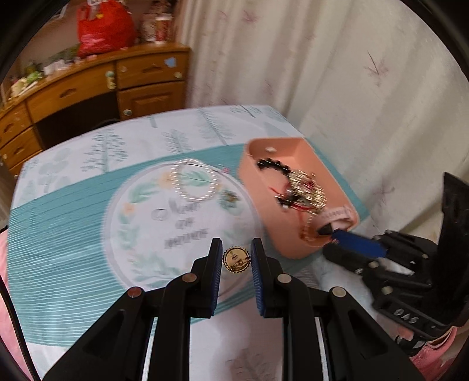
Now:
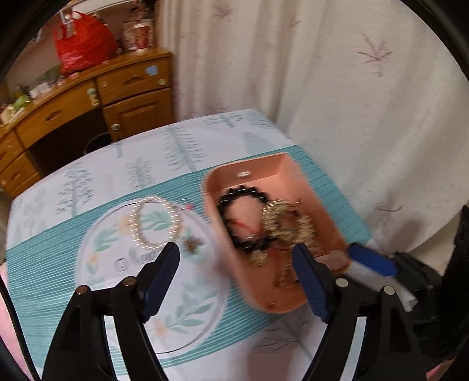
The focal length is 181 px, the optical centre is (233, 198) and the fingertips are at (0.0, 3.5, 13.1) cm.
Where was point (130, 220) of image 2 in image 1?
[170, 175]
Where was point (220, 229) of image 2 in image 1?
[261, 184]
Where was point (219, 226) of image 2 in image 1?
[260, 182]
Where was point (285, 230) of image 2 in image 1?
[306, 192]
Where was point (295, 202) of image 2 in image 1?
[311, 174]
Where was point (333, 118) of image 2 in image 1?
[339, 117]
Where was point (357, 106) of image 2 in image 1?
[359, 109]
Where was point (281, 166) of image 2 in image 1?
[298, 149]
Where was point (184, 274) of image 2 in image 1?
[223, 224]
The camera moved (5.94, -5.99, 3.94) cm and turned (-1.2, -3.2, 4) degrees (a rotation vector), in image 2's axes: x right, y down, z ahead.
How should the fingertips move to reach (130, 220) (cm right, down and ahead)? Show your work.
Match in image 1: (170, 175)
Lens distortion: too large to triangulate
Estimated depth ≈ 21.4 cm
Right of the camera ≈ -13.9 cm
Down from the camera ≈ 2.9 cm
Offset = (right, down, depth) - fingertips = (-13.9, 2.9, 21.4) - (0.0, 3.5, 13.1) = (-13.9, -0.6, 8.3) cm
If I closed now, would that point be between the fingertips? no
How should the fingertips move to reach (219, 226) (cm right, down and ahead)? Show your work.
Match in image 1: (260, 182)
Lens distortion: small
Corrected for the turn = (260, 182) rotated by (1.2, 3.2, -4) degrees = (269, 176)
Shift in x = 269 - 219 = 50 px
Pixels from centre = 269 - 233 = 36 px
Depth = (focal length × move right - pixels from centre × move ahead) / shift = (181 × 5.94 - 36 × 3.94) / 50 = (1075.14 - 141.84) / 50 = 933.3 / 50 = 18.7 cm
Right of the camera = (x - centre x) × depth / focal length = (219 - 233) × 18.7 / 181 = -1.4 cm
Down from the camera = (y - centre y) × depth / focal length = (226 - 198) × 18.7 / 181 = 2.9 cm
Offset = (right, down, depth) - fingertips = (-1.4, 2.9, 18.7) - (0.0, 3.5, 13.1) = (-1.4, -0.6, 5.6) cm
If I closed now, would that point be between the fingertips? no
